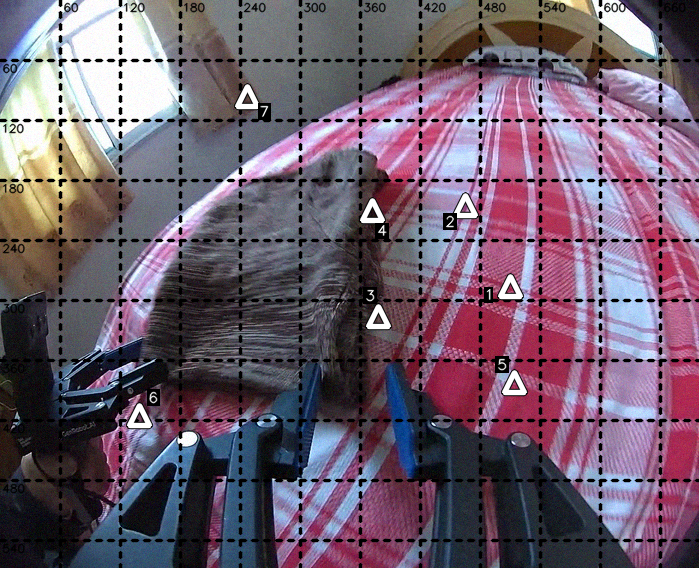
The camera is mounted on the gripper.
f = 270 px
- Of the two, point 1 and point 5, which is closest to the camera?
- Point 5
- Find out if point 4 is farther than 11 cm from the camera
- Yes
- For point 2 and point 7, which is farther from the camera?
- Point 7
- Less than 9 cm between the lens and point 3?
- No
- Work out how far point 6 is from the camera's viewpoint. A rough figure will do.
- 19 cm
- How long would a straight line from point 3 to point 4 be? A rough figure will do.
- 9 cm
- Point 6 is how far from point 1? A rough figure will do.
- 34 cm
